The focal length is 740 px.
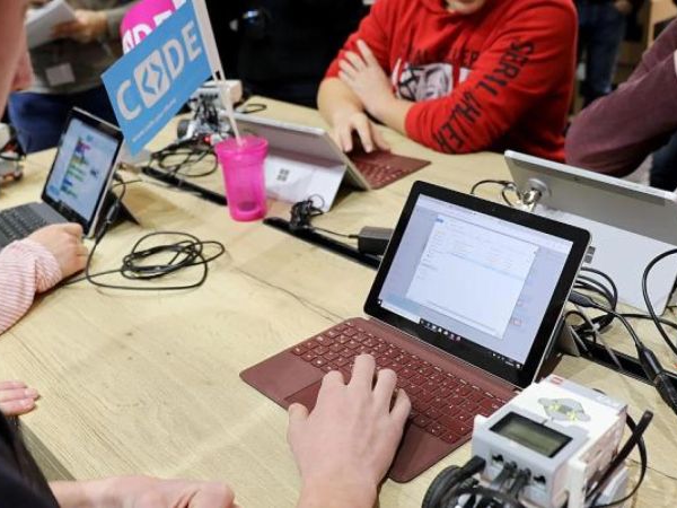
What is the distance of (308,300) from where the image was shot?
1.21 metres

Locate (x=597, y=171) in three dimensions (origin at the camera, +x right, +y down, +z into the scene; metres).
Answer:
(0.55, -0.18, 1.58)

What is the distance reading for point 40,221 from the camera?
5.15 feet

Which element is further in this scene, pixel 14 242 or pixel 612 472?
pixel 14 242

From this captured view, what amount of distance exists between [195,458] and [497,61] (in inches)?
50.3

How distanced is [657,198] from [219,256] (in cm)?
76

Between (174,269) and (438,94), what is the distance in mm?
961

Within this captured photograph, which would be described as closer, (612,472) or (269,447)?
(612,472)

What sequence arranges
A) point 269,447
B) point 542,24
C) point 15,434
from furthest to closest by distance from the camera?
point 542,24 → point 269,447 → point 15,434

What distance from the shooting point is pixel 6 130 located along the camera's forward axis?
180 cm

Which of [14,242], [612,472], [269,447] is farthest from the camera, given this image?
[14,242]

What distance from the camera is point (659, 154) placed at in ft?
6.17

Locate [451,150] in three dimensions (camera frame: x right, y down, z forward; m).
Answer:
(0.28, -0.25, 1.82)

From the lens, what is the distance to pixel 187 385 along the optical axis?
1.01 metres

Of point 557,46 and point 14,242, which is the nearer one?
point 14,242

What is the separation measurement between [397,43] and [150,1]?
78 cm

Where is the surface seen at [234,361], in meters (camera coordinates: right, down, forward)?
(-0.15, 0.15, 1.05)

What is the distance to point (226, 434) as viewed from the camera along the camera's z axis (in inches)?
35.7

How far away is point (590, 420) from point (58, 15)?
1923 millimetres

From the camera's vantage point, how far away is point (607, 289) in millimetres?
1136

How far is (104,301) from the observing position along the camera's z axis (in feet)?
4.11

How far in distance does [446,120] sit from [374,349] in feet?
3.00

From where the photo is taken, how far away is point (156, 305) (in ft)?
4.02
